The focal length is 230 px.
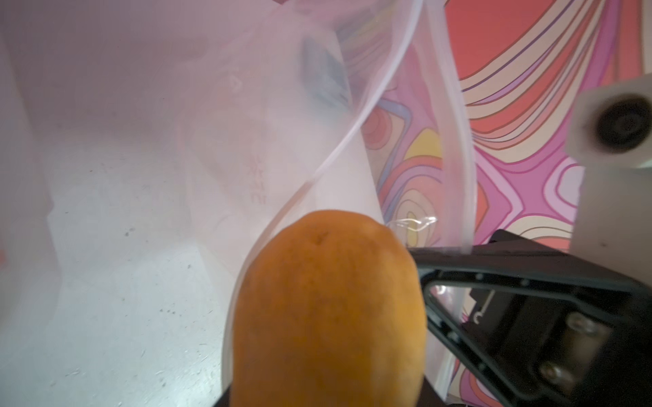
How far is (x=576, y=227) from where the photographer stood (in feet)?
0.39

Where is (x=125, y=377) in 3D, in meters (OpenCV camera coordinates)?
(-0.178, 0.146, 0.199)

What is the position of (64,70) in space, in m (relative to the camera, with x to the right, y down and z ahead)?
(-0.230, -0.106, 0.199)

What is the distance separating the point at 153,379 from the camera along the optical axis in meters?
0.21

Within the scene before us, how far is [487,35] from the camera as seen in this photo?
1.437 feet

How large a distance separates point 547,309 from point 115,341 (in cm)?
30.3

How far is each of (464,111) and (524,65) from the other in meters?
0.11

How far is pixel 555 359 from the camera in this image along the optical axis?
0.09m

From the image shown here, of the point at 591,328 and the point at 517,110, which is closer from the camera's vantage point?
the point at 591,328

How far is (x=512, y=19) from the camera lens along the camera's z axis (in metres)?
0.41

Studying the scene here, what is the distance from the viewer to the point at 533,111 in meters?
0.42

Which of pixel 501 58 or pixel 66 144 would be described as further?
pixel 501 58

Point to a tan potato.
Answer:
[328, 309]

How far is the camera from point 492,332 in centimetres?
10.6

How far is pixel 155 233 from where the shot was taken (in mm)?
229

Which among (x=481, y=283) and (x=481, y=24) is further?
(x=481, y=24)

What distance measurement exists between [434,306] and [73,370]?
27.1 centimetres

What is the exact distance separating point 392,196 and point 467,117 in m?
0.24
